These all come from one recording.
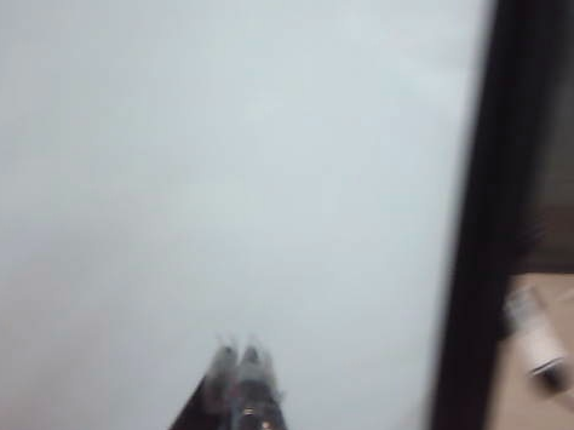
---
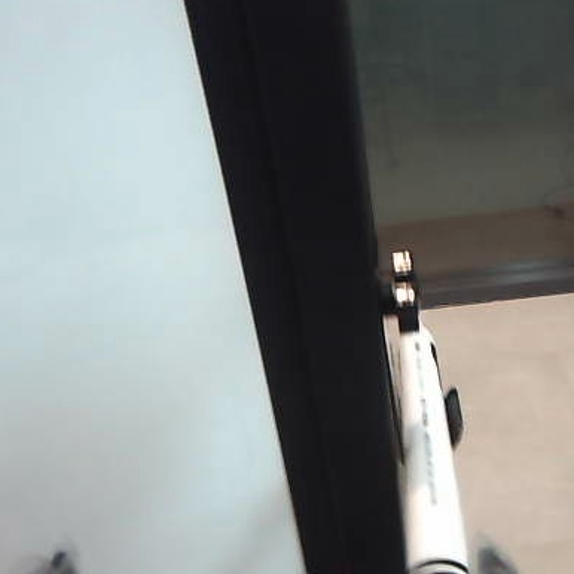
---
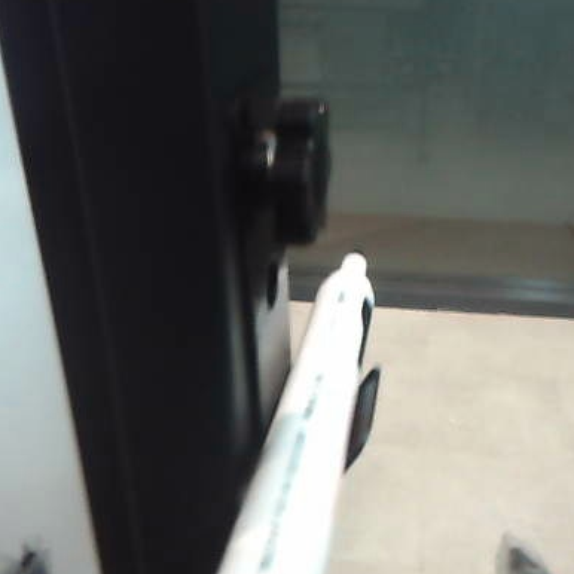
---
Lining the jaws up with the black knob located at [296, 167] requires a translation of 0.002 metres to the right and 0.046 metres up.
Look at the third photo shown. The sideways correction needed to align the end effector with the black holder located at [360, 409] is 0.012 metres to the right.
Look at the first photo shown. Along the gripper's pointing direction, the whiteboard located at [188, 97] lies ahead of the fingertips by 0.220 metres.
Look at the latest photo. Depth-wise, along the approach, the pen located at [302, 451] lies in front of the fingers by 0.022 metres.
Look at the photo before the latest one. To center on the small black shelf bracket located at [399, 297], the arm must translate right.
